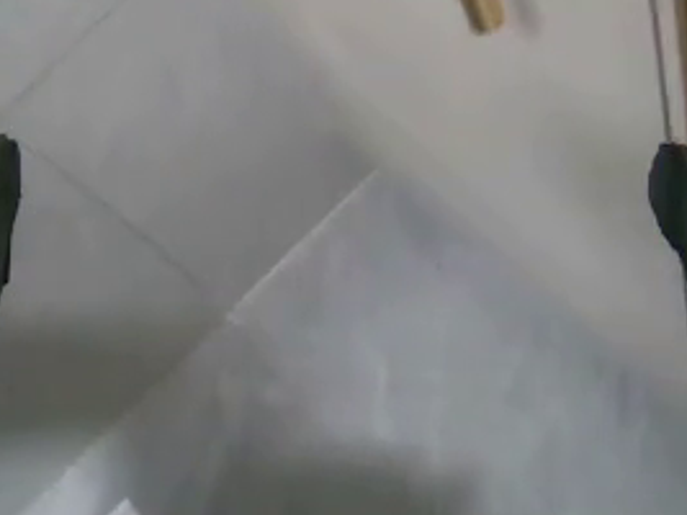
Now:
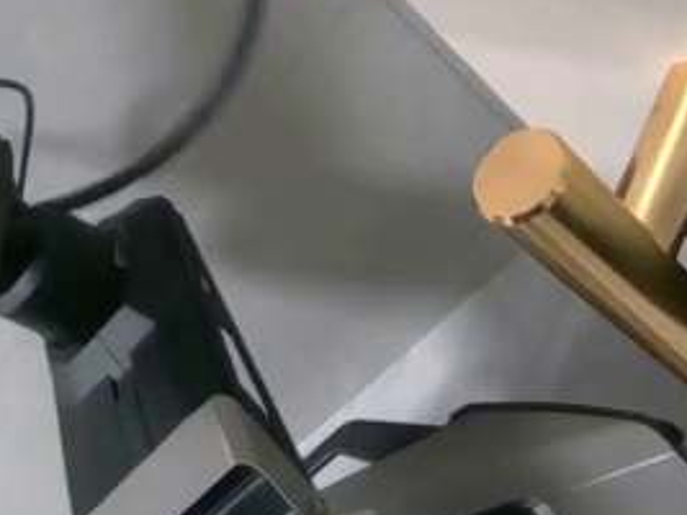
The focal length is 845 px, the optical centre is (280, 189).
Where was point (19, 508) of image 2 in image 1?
out of view
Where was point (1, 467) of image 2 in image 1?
out of view
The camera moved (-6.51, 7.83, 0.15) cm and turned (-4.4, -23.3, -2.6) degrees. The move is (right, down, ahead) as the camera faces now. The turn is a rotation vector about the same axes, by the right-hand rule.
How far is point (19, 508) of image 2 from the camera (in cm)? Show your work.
Same point in image 1: out of view, so can't triangulate
Depth ≈ 93.0 cm
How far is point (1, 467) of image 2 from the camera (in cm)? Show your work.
Same point in image 1: out of view, so can't triangulate
Depth ≈ 90.8 cm
